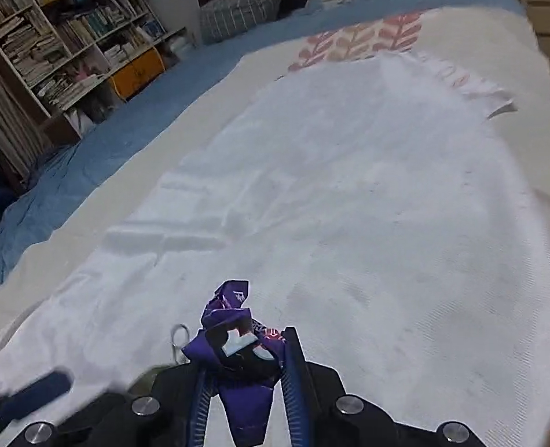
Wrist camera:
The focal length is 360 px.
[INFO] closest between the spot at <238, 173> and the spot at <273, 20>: the spot at <238, 173>
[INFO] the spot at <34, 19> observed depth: 1616 millimeters
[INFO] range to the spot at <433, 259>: 228 millimeters
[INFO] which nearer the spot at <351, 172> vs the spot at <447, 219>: the spot at <447, 219>
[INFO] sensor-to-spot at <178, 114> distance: 939 millimeters
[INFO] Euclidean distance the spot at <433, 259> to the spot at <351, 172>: 155 millimeters
